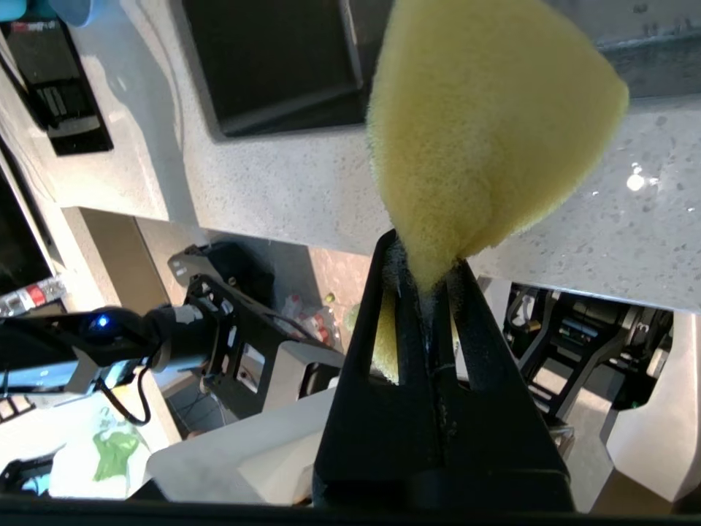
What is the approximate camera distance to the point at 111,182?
2.514 ft

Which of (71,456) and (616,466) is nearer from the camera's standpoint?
(616,466)

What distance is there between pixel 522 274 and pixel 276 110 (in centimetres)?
36.9

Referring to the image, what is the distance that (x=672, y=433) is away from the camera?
91.3 cm

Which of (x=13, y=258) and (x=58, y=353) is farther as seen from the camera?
(x=13, y=258)

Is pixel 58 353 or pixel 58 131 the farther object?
pixel 58 131

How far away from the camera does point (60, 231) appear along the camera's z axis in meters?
1.199

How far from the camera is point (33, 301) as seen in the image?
4.406ft

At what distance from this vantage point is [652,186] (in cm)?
21.4

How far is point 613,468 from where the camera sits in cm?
116.7

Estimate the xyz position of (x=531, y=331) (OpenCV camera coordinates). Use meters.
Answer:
(0.428, 0.161, 1.084)

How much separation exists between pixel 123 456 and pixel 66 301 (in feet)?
1.921

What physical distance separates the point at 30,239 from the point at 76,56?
2.655 feet

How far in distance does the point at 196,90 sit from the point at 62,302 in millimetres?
1216

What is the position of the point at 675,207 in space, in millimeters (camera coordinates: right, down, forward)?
(152, -26, 210)

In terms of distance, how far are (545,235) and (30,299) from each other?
1.473 metres

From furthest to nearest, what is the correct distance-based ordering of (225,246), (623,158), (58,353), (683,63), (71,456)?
1. (225,246)
2. (71,456)
3. (58,353)
4. (683,63)
5. (623,158)

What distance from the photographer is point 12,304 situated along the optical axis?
1.296 metres

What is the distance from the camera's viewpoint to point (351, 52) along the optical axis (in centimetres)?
59.5

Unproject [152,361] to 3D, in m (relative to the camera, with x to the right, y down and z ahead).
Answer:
(-0.249, 0.124, 0.602)

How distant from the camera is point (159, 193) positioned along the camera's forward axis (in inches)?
25.32

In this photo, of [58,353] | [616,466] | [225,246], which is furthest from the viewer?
[225,246]

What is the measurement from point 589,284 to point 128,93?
0.567m
